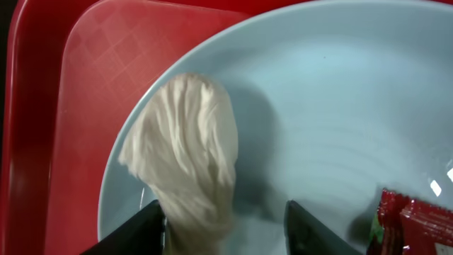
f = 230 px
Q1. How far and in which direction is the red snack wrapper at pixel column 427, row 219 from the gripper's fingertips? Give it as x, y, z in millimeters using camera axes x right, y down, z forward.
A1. (77, 0, -9)

